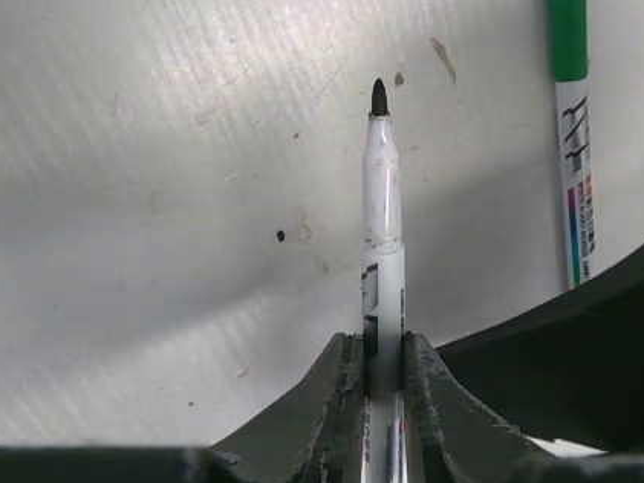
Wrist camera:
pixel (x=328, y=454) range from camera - 0.076 m
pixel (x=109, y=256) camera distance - 0.164 m
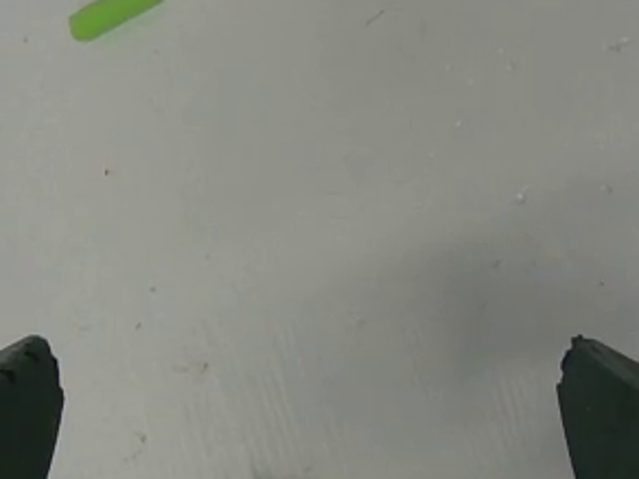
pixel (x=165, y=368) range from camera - 0.355 m
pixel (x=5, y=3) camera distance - 0.390 m
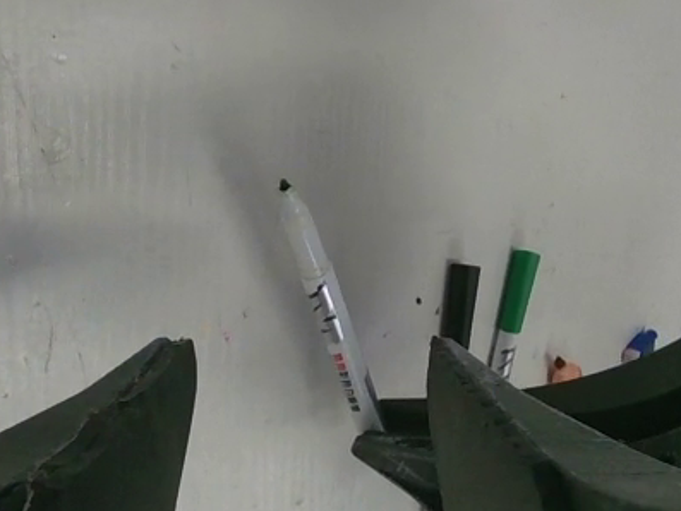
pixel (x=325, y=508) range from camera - 0.272 m
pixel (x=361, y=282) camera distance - 0.256 m
